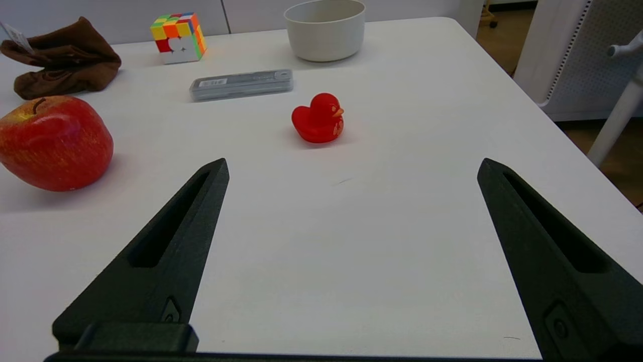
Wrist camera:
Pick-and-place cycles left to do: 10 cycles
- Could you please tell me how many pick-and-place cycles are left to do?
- 10 cycles
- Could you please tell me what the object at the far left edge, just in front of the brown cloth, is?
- A red apple
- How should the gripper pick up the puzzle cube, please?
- Please grip it gently on two opposite sides, keeping the jaws square to its faces so its layers don't twist.
- Which of the spot at (403, 305) and the apple near (52, 142) is at the greater distance from the camera? Use a full sentence.
- In terms of distance to the camera, between the spot at (403, 305) and the apple near (52, 142) the larger belongs to the apple near (52, 142).
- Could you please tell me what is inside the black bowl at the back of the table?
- The bowl is actually white, and its contents can't be seen clearly from here.
